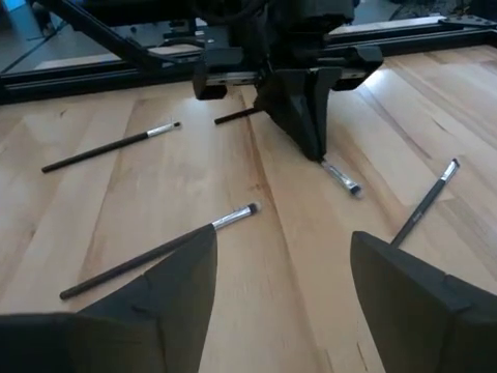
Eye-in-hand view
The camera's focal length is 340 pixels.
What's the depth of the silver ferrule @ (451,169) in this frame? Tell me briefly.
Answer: It's roughly 10.8 inches from the lens.
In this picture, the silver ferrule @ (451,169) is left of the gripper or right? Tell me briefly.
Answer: I'd say right.
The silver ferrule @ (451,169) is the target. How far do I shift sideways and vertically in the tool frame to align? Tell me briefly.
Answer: It's 5.9 inches to the right and 1.0 inches down.
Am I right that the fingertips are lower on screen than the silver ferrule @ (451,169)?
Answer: Yes.
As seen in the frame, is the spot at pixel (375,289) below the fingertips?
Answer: Yes.
